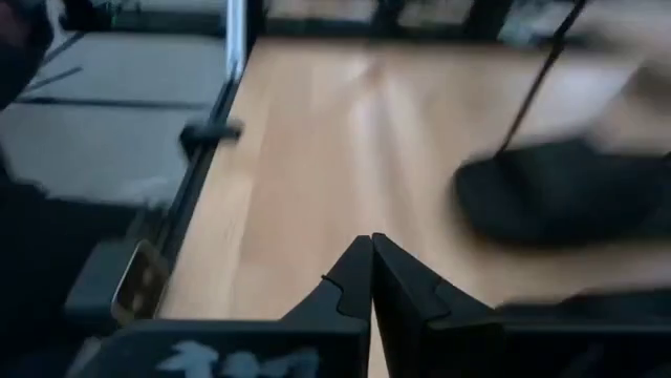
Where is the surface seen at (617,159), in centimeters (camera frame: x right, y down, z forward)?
(24.7, -2.8, 29.7)

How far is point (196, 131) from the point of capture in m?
0.336

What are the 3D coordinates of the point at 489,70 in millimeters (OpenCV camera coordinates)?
(205, -162, 455)

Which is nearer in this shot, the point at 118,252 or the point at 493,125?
the point at 118,252

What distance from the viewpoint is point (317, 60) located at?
1.489 feet

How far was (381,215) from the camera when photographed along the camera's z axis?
0.280 m

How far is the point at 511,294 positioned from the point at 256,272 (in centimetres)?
18.0

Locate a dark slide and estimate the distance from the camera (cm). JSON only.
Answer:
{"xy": [562, 194], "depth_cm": 26.1}

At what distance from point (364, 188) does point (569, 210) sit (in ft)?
0.523

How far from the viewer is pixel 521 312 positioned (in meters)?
0.215

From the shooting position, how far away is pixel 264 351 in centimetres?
3.5

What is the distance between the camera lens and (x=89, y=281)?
176 mm

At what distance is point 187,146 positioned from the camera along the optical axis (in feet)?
1.082

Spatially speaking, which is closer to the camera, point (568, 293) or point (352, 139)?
point (568, 293)

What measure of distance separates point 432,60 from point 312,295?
1.541 ft

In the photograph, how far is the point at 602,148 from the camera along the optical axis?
12.05 inches

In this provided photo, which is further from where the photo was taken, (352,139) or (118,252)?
(352,139)

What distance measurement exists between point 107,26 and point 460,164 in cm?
51.4
